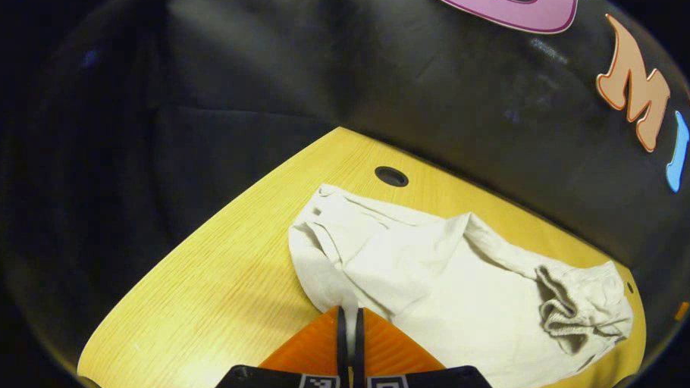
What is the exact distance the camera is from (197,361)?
9.3cm

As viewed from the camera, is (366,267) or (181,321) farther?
(366,267)

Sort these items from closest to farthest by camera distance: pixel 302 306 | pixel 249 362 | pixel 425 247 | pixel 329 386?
pixel 329 386
pixel 249 362
pixel 302 306
pixel 425 247

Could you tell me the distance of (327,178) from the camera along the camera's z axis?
0.932 ft

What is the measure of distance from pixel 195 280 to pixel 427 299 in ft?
0.59

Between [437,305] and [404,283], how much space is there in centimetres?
3.7

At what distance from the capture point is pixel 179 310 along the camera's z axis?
0.12m

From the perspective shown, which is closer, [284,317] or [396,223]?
[284,317]

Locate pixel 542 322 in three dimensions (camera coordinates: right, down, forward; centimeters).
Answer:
(20.6, 14.9, 15.4)

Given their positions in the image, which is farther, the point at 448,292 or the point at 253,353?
the point at 448,292

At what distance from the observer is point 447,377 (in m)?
0.06

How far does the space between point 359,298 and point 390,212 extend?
112 mm

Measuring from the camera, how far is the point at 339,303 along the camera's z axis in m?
0.14

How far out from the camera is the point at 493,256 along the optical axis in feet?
0.71

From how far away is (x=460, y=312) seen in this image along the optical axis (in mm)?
164

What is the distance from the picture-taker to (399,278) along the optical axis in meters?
0.18

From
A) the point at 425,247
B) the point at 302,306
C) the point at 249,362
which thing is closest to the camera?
the point at 249,362

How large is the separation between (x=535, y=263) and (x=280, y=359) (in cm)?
29.4

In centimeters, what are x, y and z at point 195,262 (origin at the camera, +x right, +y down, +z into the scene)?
(-11.2, 5.6, 14.9)

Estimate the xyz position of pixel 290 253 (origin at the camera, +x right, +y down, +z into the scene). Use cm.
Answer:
(-4.3, 5.2, 17.8)

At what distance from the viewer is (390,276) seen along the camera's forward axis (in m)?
0.18

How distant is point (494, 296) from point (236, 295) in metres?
0.23

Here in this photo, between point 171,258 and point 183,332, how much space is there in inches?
2.62
